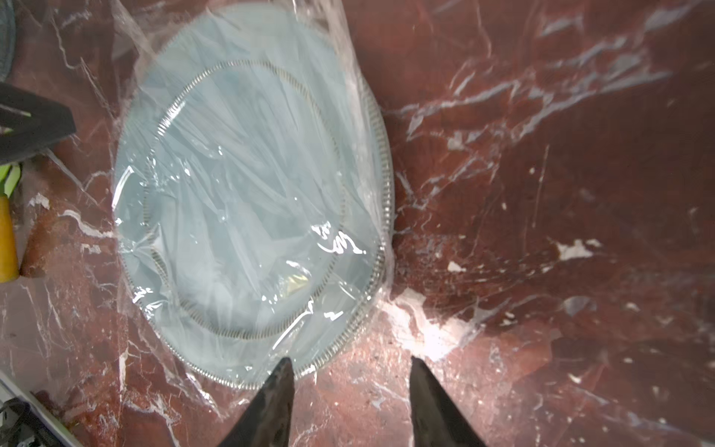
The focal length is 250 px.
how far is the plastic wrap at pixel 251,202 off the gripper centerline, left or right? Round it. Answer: 6cm to the left
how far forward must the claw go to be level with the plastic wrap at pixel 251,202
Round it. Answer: 9cm
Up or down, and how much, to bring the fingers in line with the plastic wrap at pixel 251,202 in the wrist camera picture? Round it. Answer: 3cm up
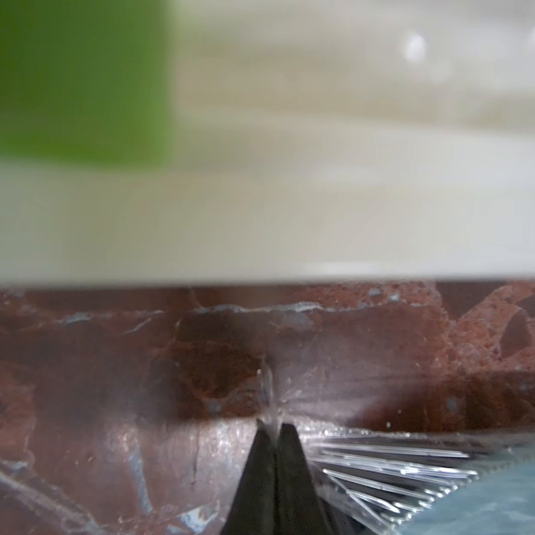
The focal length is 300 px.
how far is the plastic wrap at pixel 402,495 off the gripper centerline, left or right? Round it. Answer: 5cm to the right
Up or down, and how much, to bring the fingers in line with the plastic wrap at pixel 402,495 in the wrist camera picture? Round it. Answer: 3cm down
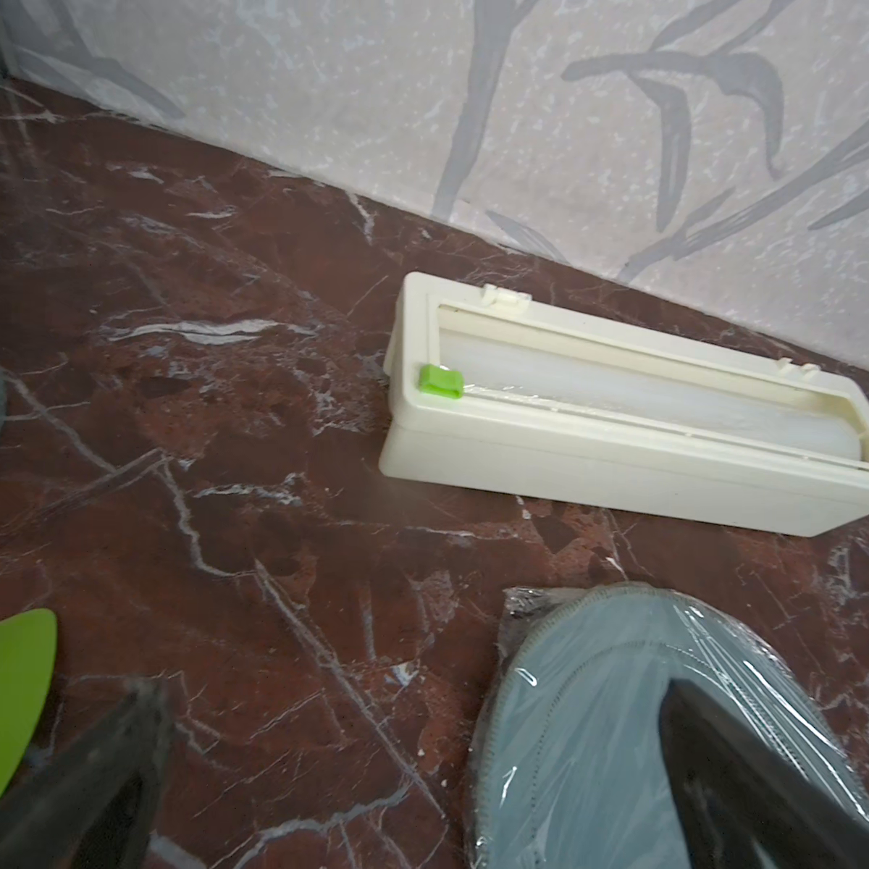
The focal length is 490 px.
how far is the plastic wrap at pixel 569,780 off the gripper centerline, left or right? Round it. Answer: 7cm to the right
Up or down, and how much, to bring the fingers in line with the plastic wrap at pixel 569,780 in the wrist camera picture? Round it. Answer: 15cm down
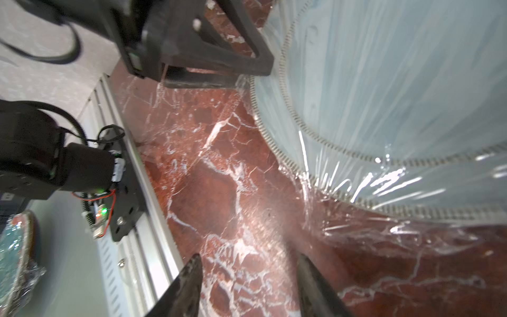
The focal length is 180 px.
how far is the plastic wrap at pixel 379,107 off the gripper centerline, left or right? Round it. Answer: 9cm to the right
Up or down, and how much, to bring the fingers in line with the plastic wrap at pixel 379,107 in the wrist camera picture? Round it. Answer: 6cm up
